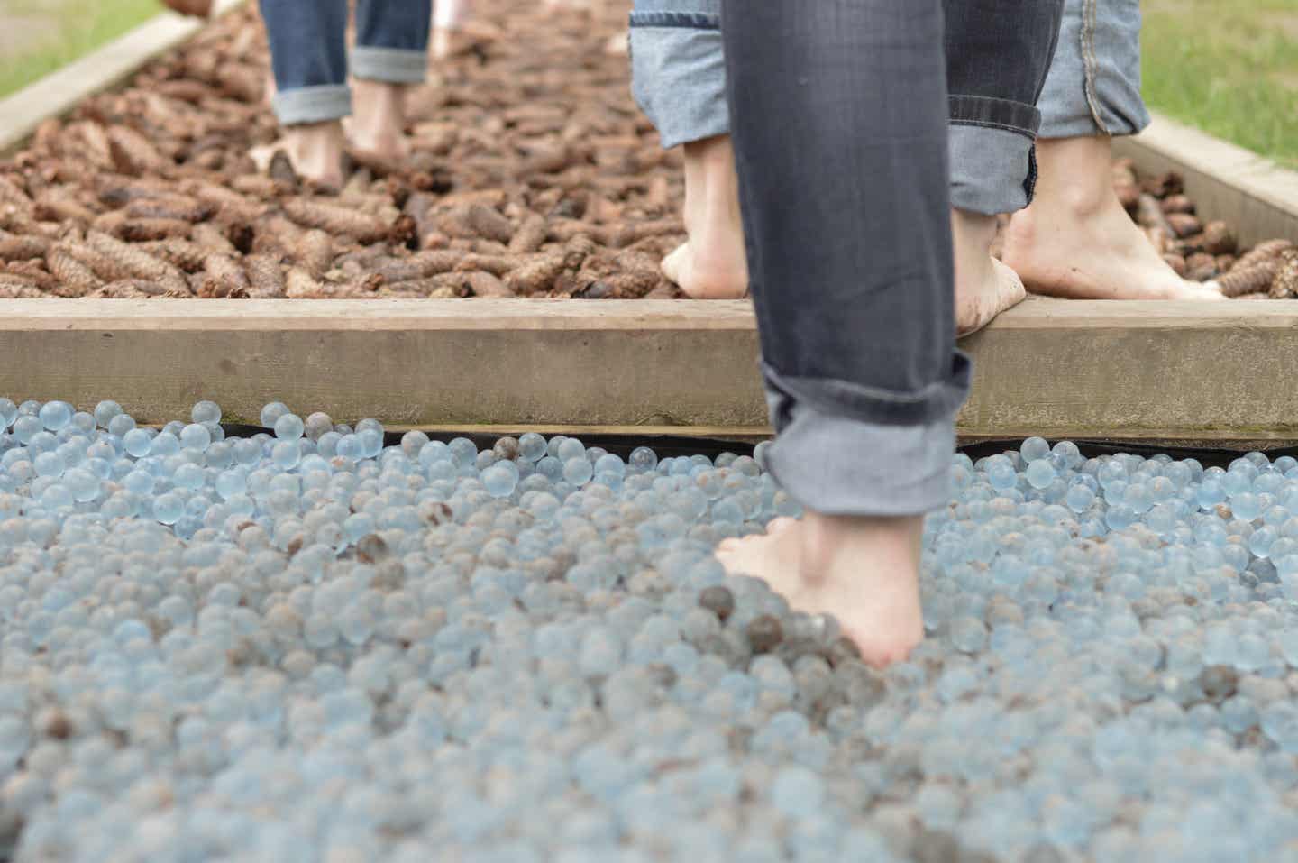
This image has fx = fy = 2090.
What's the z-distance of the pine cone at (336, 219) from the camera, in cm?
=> ~244.1 centimetres
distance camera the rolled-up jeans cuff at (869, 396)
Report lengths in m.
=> ~1.513 metres
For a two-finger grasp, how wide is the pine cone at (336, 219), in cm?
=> ~3.1 centimetres
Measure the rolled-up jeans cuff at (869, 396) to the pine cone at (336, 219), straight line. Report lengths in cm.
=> ~108.8 centimetres
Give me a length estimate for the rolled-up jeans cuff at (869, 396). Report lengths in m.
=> ~0.146 metres
